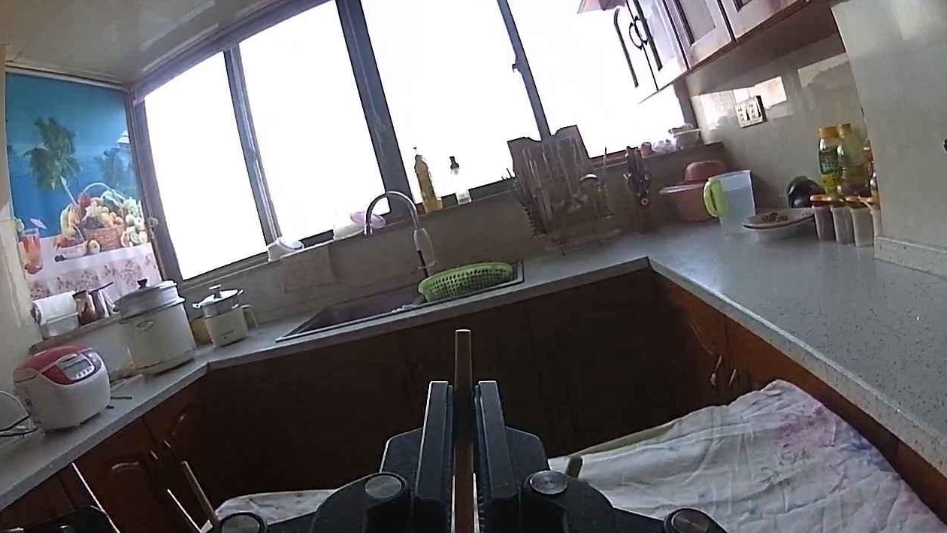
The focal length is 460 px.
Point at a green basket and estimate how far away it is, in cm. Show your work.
Position in the image: (466, 279)
Endpoints: (419, 292), (513, 266)
Size in the image = √((513 - 419)² + (292 - 266)²) = 98 px
Actual size ≈ 28.4 cm
Distance from the camera = focal length · actual size / size in the image = 460 · 28.4 / 98 = 133.3 cm
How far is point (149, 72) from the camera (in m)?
1.764
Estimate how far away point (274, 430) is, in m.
1.355
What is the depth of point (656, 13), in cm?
114.8
